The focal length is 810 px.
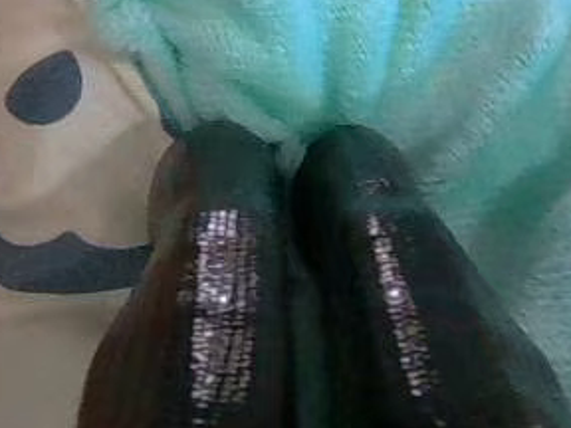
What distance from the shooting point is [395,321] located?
67 mm

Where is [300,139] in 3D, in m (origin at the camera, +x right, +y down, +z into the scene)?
(0.002, -0.010, 0.106)

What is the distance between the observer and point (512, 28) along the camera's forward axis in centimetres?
11.2

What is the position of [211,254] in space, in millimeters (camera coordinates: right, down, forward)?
(-6, 3, 69)

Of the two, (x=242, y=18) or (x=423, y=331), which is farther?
(x=242, y=18)

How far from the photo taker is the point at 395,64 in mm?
108

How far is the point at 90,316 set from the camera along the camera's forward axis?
10.3cm

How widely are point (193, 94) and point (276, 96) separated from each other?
1.1 centimetres

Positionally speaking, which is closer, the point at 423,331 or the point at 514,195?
the point at 423,331

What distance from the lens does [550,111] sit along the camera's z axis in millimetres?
112

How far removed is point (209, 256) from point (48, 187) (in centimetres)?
4.5

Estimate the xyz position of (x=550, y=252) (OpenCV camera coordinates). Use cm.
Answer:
(3.2, 0.4, 10.1)

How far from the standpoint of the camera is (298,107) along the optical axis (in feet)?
0.341

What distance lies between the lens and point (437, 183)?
111mm

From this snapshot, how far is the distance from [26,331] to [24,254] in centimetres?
1.0

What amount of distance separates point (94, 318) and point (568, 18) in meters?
0.078

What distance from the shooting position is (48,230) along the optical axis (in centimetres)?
10.6

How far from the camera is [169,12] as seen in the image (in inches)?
4.12

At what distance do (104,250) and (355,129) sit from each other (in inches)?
1.47
